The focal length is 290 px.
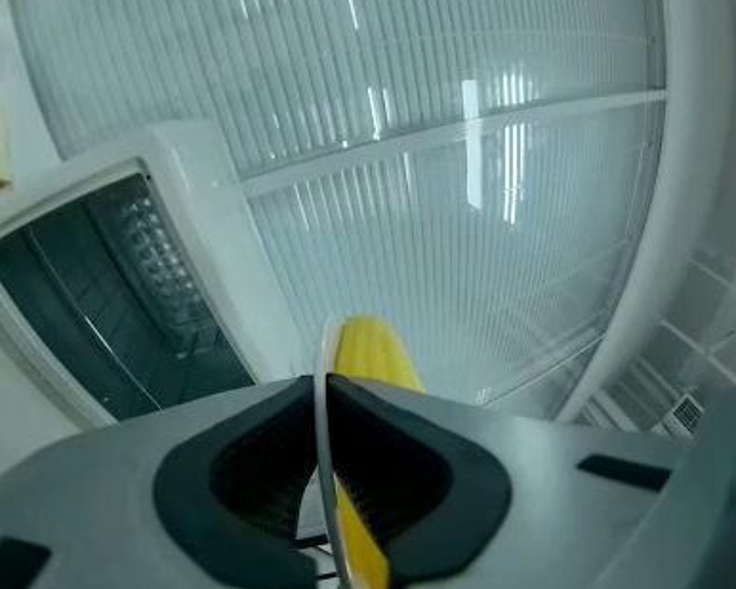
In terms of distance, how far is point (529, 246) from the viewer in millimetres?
699

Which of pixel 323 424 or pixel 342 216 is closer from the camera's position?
pixel 323 424

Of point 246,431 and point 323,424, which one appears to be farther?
point 323,424

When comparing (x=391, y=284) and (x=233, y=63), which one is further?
(x=391, y=284)

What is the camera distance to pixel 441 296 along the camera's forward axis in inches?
27.23

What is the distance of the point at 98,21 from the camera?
169 millimetres

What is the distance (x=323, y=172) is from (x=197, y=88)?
234 millimetres

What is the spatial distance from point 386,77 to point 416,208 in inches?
9.55

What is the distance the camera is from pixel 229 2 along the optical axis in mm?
231

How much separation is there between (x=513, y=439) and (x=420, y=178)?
1.618 ft

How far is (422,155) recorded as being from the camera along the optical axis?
46.8 cm

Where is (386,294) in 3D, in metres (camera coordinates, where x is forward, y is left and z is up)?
(0.636, -0.039, 0.000)

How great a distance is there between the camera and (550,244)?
2.378 ft

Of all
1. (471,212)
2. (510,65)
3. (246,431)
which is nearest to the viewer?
(246,431)

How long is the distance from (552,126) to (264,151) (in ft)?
1.956

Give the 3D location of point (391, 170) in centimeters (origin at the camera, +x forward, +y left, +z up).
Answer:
(46.9, -4.6, 21.1)

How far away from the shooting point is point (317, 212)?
472 mm

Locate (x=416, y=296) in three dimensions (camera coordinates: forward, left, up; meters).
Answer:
(0.666, -0.110, -0.005)

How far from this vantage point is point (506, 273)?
2.373ft

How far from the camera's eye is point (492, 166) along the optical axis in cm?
53.0

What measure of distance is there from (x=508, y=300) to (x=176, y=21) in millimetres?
934

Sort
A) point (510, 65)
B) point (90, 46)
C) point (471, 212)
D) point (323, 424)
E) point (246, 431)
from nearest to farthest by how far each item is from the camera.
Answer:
point (246, 431)
point (323, 424)
point (90, 46)
point (510, 65)
point (471, 212)

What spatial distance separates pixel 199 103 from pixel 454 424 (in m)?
0.451
